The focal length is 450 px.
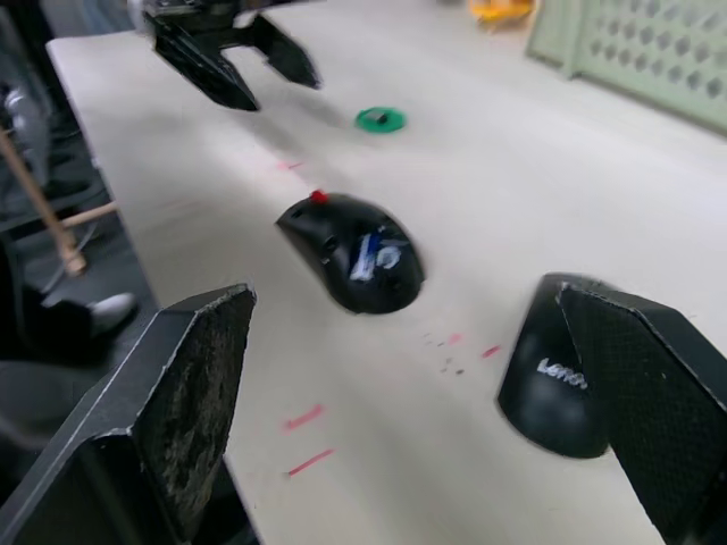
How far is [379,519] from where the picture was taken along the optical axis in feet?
0.560

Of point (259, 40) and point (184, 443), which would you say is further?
point (259, 40)

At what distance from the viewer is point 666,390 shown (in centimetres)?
6.7

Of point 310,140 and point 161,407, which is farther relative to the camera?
point 310,140

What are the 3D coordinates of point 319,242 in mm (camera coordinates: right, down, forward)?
(-25, -16, 263)

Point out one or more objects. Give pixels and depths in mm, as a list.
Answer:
- blue-and-silver battery (366, 258): 249 mm

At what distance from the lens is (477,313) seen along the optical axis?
249 mm

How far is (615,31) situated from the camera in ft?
1.494

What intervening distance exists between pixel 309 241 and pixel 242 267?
1.90 inches

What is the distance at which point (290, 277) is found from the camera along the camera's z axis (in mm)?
274

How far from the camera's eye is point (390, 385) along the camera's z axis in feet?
0.707

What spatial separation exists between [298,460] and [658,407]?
15.2 cm

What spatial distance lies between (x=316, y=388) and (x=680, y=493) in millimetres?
167

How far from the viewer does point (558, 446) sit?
187 millimetres

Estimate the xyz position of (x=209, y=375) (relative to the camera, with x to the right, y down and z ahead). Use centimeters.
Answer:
(-2.6, 1.8, 7.5)

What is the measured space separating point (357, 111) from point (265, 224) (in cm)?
19.3

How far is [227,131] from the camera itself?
1.374ft

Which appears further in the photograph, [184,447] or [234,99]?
[234,99]
